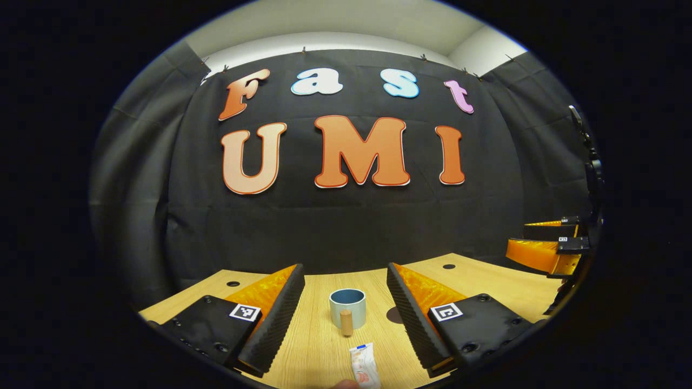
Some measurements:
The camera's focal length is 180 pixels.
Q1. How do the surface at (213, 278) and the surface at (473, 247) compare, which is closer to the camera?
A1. Looking at the surface at (213, 278) and the surface at (473, 247), what sits nearer the lens is the surface at (213, 278).

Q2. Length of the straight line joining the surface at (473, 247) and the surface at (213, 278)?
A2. distance from the surface at (473, 247) to the surface at (213, 278) is roughly 1220 millimeters

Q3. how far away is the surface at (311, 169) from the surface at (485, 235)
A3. distance from the surface at (485, 235) to the surface at (311, 169) is roughly 978 millimeters

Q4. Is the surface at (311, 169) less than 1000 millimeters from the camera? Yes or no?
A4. Yes.

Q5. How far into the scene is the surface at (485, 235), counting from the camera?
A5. From where the picture was taken, the surface at (485, 235) is about 695 millimeters away.

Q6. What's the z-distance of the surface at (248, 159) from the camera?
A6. The camera is separated from the surface at (248, 159) by 639 millimeters.

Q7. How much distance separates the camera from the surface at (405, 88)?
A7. Seen from the camera, the surface at (405, 88) lies at a depth of 675 millimeters.

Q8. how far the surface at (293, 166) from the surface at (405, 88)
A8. The actual distance between the surface at (293, 166) and the surface at (405, 88) is close to 709 millimeters.

